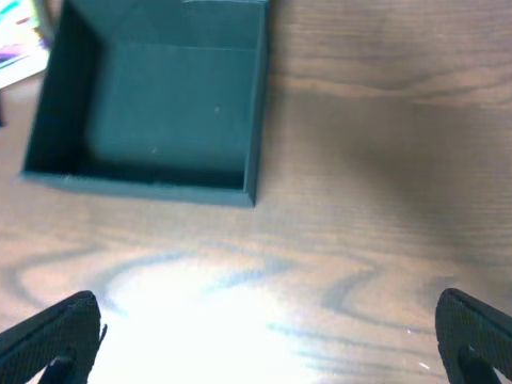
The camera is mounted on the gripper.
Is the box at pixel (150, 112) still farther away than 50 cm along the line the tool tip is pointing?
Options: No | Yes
No
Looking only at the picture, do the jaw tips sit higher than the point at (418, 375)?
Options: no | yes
yes
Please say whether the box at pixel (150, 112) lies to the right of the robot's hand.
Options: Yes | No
No
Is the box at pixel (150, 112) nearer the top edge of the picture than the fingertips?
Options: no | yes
yes
